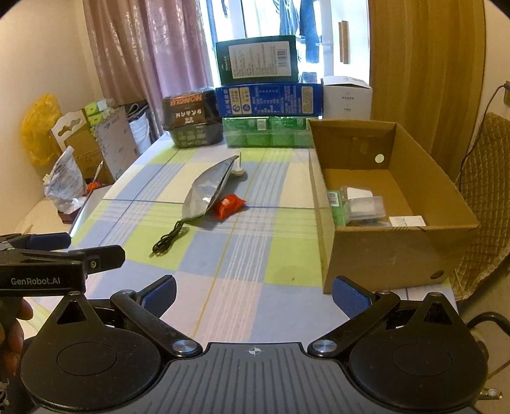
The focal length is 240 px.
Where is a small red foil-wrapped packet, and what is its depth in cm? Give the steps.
Pixel: (229, 204)
Edges: (215, 214), (239, 198)
Apparent span = √((239 - 215)² + (214 - 198)²) = 29 px
Real span ≈ 5.8 cm
Distance = focal length × real span / apparent span = 240 × 5.8 / 29 = 48.0 cm
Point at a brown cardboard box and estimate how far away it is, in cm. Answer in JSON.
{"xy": [379, 258], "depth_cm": 25.6}
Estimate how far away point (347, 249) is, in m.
0.251
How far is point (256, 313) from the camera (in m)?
0.310
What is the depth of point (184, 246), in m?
0.420
